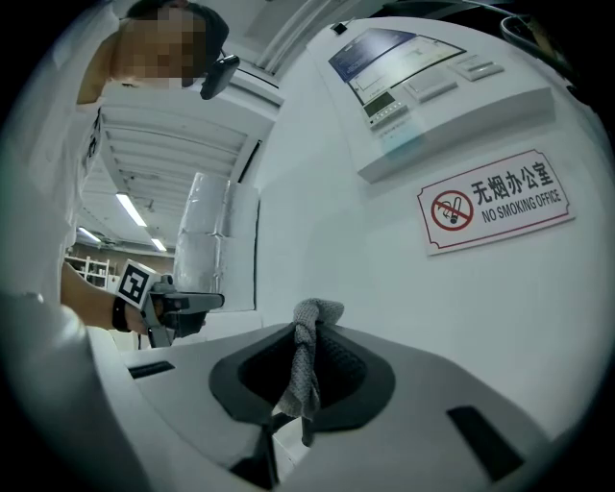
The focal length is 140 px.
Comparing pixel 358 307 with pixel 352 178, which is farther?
pixel 352 178

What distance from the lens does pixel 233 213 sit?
68.7 cm

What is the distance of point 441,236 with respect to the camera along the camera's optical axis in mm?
175

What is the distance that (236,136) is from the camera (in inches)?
51.95

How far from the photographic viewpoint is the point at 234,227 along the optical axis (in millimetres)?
676

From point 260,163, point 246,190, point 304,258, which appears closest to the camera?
point 304,258

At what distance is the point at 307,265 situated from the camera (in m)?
0.41

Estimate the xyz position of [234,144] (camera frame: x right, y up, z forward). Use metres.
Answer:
(-0.882, 1.258, 1.415)

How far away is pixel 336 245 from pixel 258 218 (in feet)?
1.93

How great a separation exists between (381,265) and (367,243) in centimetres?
5.3

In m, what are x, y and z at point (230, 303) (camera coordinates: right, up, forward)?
(-0.348, -0.245, 0.580)

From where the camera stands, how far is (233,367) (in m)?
0.05

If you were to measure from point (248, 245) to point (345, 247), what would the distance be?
543 mm

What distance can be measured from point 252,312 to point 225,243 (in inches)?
13.57

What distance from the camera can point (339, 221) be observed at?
1.124 feet

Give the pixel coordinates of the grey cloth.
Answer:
(305, 377)

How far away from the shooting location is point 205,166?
1.62 m

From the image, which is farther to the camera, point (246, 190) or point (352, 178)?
point (246, 190)
